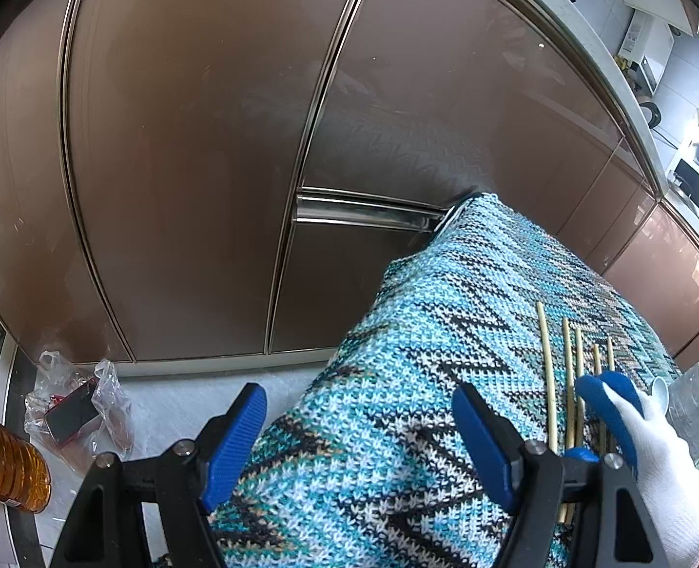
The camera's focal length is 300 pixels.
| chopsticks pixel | (547, 367) |
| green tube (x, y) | not found |
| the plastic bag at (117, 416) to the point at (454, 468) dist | 53.5 centimeters |
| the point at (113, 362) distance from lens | 40.3 centimeters |
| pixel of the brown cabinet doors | (193, 172) |
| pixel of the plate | not in the image |
